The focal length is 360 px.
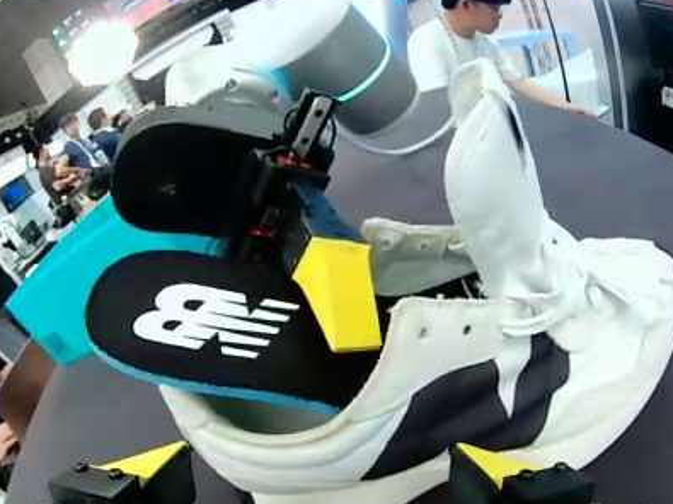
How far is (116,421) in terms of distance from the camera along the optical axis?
27.9 cm

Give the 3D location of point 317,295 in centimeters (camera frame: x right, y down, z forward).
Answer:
(-0.7, 1.5, 12.6)

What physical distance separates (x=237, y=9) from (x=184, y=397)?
652.2 centimetres

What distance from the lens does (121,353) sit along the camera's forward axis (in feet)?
0.278

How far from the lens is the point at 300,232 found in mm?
139

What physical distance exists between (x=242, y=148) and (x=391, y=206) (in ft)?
0.890

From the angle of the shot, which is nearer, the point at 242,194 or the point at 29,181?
the point at 242,194

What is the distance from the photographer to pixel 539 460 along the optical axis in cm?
12.6

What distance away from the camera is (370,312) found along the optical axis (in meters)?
0.127

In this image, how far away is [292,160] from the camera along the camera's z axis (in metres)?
0.167

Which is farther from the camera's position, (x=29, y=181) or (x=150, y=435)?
(x=29, y=181)

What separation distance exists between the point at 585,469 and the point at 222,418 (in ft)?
0.586

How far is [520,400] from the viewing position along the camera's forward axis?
123mm

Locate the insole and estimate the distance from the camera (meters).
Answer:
(208,324), 0.107 meters

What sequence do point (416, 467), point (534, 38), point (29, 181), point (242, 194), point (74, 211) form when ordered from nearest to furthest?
point (416, 467), point (242, 194), point (534, 38), point (74, 211), point (29, 181)

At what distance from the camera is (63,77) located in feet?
13.782

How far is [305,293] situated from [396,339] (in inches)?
1.53

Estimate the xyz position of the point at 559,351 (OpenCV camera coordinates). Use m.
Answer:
(0.093, 0.037, 0.125)
